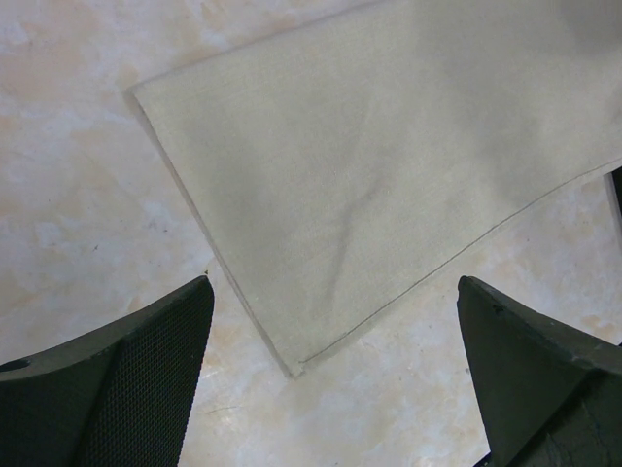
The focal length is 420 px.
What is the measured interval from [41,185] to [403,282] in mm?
275

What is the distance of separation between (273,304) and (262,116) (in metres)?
0.144

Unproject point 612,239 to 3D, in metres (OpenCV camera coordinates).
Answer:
(0.341, 0.007, 0.451)

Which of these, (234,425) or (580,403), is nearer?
(580,403)

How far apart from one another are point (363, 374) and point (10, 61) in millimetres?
330

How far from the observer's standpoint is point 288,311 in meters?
0.323

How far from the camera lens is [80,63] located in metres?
0.290

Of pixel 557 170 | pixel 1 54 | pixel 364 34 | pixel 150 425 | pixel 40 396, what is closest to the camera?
pixel 40 396

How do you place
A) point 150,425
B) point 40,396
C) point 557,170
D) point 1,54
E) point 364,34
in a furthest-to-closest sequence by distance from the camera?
point 557,170 → point 364,34 → point 1,54 → point 150,425 → point 40,396

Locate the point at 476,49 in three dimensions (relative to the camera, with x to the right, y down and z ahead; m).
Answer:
(0.165, -0.183, 0.406)

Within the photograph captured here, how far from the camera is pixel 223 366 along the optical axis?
0.999 feet

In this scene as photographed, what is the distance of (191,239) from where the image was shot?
0.997 ft

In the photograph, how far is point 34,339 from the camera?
0.269 meters

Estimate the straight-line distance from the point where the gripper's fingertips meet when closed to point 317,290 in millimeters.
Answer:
184

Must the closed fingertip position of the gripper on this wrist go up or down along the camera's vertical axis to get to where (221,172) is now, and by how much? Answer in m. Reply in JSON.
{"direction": "up", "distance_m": 0.064}

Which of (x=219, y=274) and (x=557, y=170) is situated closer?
(x=219, y=274)

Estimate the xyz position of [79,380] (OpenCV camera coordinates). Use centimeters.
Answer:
(-4.0, 2.5, 7.4)

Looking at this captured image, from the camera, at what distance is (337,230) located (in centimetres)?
34.1

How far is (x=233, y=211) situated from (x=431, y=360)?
212mm

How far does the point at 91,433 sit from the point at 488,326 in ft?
0.321

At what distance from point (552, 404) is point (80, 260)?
0.282 metres

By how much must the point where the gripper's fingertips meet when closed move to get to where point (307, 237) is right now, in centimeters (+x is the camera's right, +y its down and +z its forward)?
(-1.1, -1.6, 18.3)

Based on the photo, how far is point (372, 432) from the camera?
338 millimetres

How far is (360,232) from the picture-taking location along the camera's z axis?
34.8 cm

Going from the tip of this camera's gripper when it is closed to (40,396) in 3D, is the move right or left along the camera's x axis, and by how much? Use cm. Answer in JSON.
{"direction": "left", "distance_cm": 5.0}

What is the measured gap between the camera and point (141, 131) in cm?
29.9

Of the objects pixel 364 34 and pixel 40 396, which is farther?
pixel 364 34
